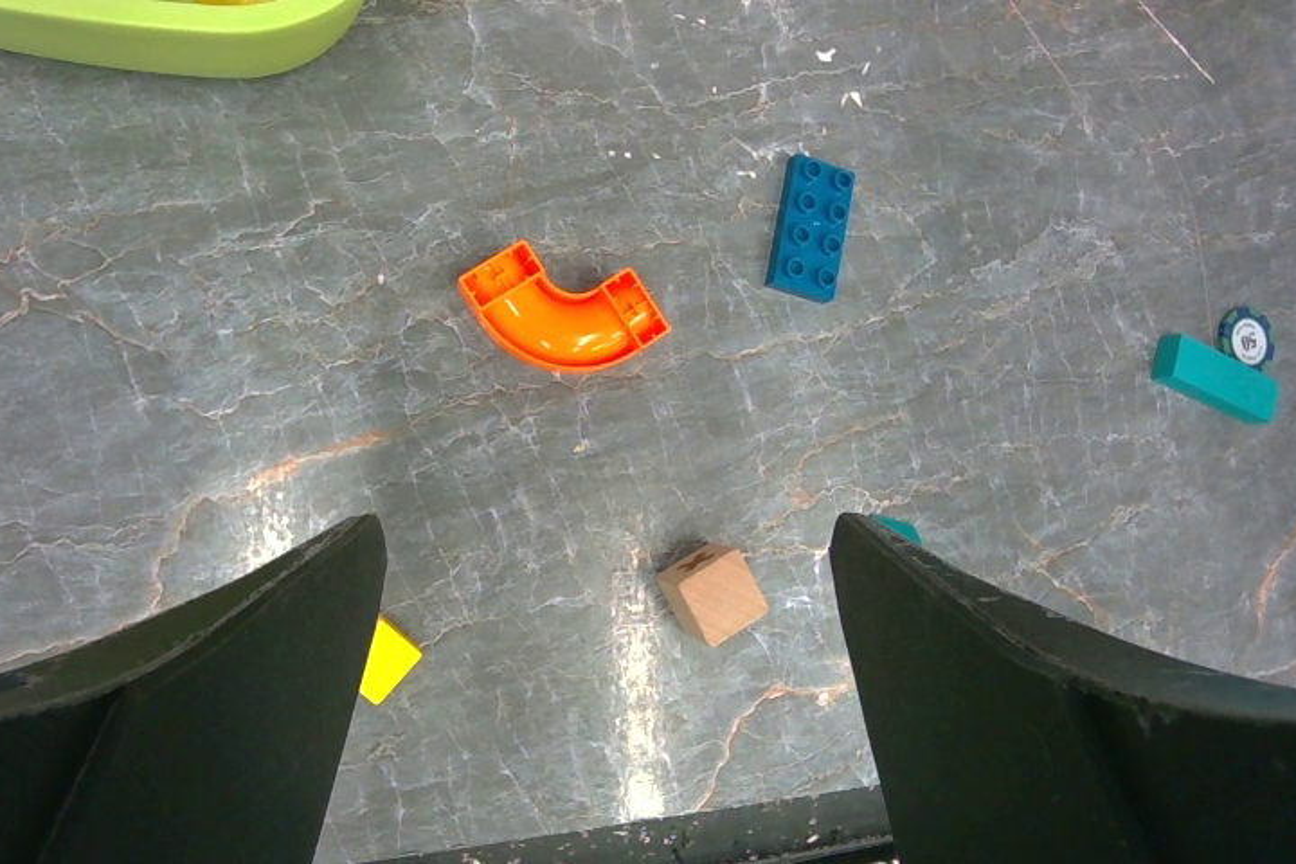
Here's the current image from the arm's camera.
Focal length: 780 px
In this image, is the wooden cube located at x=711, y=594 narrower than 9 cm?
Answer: yes
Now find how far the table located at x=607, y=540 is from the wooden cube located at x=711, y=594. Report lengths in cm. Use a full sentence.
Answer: Measured in 3D, the distance from the wooden cube located at x=711, y=594 to the table located at x=607, y=540 is 5.0 cm.
